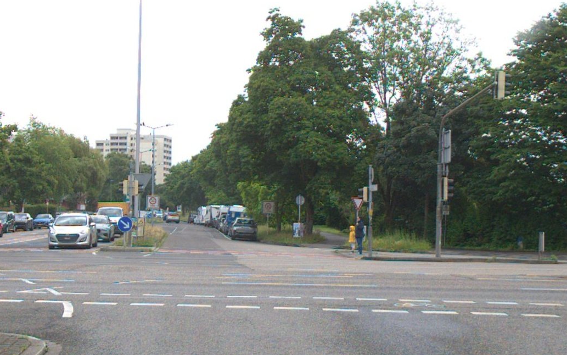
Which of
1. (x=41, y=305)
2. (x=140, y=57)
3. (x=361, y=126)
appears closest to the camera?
(x=41, y=305)

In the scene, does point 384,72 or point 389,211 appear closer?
point 384,72

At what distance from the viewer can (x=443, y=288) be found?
17606mm

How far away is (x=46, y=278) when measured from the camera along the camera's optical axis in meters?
18.1

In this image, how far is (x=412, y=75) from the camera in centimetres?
5890

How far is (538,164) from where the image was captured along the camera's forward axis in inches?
1815

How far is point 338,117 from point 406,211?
23.9ft

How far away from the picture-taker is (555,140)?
2009 inches

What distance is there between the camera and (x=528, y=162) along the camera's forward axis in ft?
174

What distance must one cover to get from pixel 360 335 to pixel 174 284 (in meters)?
7.87

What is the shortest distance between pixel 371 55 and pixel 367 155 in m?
7.90

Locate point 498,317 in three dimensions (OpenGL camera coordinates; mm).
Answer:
(2910, -1816, -12249)

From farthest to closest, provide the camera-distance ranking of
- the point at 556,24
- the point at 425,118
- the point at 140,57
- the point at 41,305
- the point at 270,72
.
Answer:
the point at 270,72 > the point at 425,118 > the point at 556,24 > the point at 140,57 > the point at 41,305

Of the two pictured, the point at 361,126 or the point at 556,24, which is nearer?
the point at 556,24

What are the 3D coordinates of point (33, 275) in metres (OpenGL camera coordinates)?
(-5.58, -2.08, -19.36)

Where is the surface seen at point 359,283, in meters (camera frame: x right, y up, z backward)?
(1.55, -2.06, -18.24)

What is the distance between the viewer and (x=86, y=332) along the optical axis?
10.0 m

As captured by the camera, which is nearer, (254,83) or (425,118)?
(425,118)

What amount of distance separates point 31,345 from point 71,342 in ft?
2.08

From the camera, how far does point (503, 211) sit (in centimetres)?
5579

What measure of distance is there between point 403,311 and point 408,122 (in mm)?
41259

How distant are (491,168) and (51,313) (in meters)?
43.3

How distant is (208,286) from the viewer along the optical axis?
16999mm
